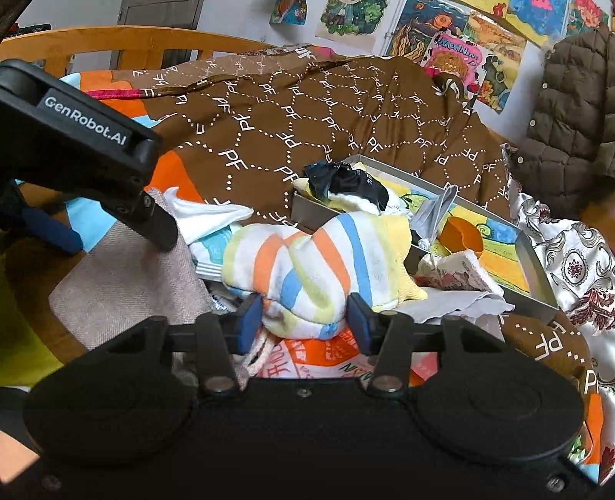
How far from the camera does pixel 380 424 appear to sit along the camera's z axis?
0.149ft

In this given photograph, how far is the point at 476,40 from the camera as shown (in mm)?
724

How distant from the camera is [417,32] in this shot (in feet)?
2.62

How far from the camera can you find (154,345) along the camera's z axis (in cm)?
6.9

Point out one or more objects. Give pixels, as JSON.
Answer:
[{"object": "wooden bed rail", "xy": [115, 42]}, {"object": "metal tray", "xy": [538, 265]}, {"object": "quilted olive jacket", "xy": [569, 114]}, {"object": "floral silver fabric", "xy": [569, 265]}, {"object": "black cloth", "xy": [353, 181]}, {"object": "beige cloth", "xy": [127, 280]}]

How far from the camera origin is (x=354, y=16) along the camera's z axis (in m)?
0.84

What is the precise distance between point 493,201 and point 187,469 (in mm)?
587

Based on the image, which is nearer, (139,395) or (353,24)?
(139,395)

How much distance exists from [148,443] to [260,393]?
1.07 inches

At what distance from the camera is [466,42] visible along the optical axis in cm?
74.5

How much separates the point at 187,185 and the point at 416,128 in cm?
48.7

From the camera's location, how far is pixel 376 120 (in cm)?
55.5

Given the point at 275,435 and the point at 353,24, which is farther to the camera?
the point at 353,24

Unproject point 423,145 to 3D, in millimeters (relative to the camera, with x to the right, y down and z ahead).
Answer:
(227, -209, 531)

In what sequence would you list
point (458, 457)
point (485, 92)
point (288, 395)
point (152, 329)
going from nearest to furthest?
1. point (458, 457)
2. point (288, 395)
3. point (152, 329)
4. point (485, 92)

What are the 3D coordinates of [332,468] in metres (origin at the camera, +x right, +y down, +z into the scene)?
(0.003, 0.035, 0.036)

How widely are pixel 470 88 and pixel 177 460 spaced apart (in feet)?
3.86

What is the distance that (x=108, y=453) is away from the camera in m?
0.03
